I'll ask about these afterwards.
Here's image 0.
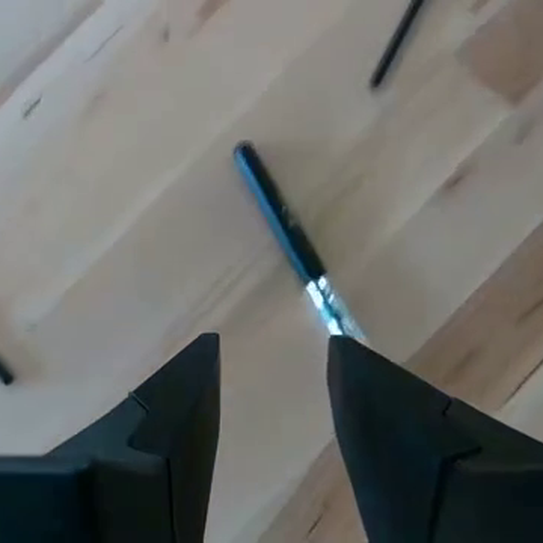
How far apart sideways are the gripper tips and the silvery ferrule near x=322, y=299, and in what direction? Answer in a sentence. Taken left-right from the claw, the silvery ferrule near x=322, y=299 is located 2.8 cm to the right.
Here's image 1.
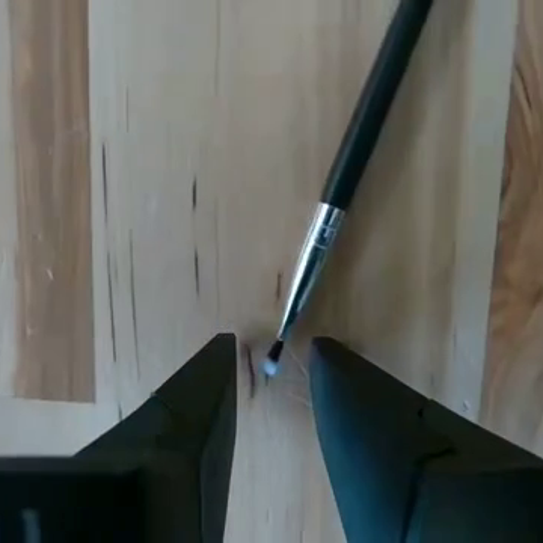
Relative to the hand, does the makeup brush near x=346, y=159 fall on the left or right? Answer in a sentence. To reach the makeup brush near x=346, y=159, the hand has to go right.
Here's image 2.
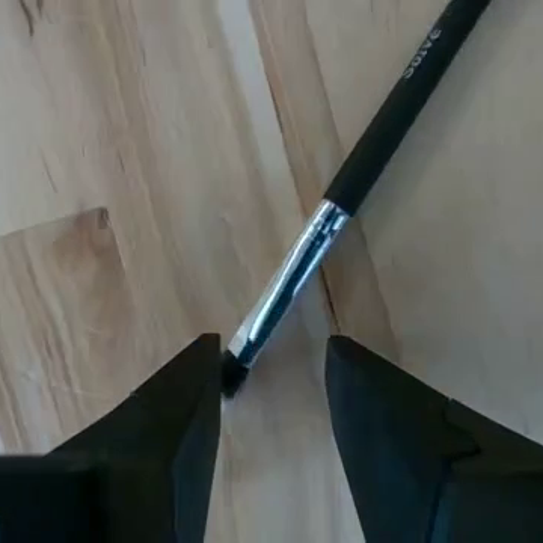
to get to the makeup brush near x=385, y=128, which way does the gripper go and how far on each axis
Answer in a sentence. The hand-frame displacement from the fingertips to the makeup brush near x=385, y=128 is 2.2 cm to the right, 4.9 cm up and 1.4 cm forward.
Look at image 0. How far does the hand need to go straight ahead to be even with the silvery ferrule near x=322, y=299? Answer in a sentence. The fingertips would draw even with the silvery ferrule near x=322, y=299 after a forward move of 10.8 cm.
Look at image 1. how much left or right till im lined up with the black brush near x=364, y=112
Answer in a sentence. Relative to the jaws, the side-to-side position of the black brush near x=364, y=112 is 1.6 cm to the right.
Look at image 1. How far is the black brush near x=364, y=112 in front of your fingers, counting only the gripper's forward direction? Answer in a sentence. Ignoring sideways offset, the black brush near x=364, y=112 is ahead of the fingertips along the approach axis by 0.7 cm.
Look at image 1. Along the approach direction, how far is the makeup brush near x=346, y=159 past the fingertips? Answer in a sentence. The axial distance from the jaws to the makeup brush near x=346, y=159 is 0.5 cm.
